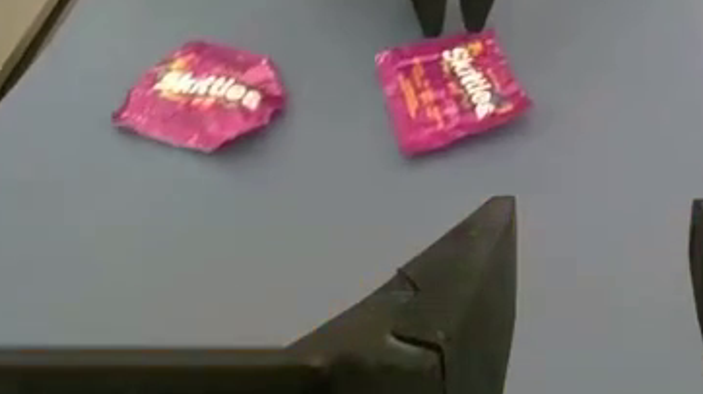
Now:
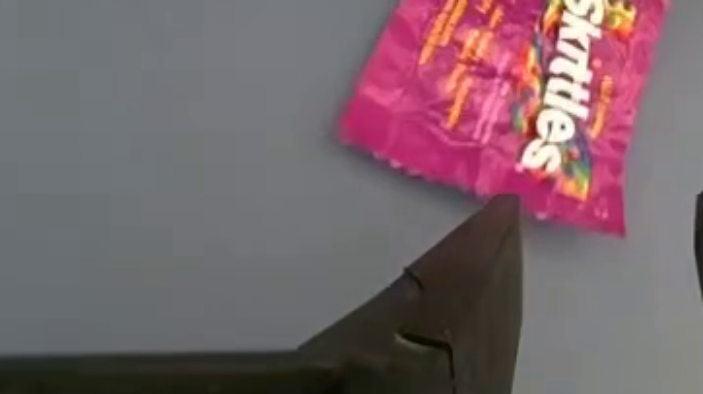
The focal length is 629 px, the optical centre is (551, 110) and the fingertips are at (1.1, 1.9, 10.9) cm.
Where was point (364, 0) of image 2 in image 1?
[376, 121]
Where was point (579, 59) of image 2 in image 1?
[471, 72]
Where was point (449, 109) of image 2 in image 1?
[437, 122]
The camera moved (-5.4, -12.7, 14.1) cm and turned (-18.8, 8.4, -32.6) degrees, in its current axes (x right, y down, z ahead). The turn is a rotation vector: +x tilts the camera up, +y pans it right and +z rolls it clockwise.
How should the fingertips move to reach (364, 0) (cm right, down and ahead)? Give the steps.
Same point in image 1: (376, 121)
Lens distortion: small
Without the rotation = (376, 121) rotated by (18.8, -8.4, 32.6) degrees = (345, -226)
Shift in y = -226 - 0 = -226 px
Pixels from centre = -226 - 110 = -336 px
Depth = (focal length * move down - pixels from centre * move ahead) / shift = (629 * (-12.7) - (-336) * 14.1) / (-226) = (-7988.3 - (-4737.6)) / (-226) = -3250.7 / (-226) = 14.4 cm
Right of the camera = (x - centre x) * depth / focal length = (364 - 551) * 14.4 / 629 = -4.3 cm
Down from the camera = (y - centre y) * depth / focal length = (0 - 110) * 14.4 / 629 = -2.5 cm
Offset = (right, down, depth) - fingertips = (-4.3, -2.5, 14.4) - (1.1, 1.9, 10.9) = (-5.4, -4.4, 3.5) cm
Between the fingers? no
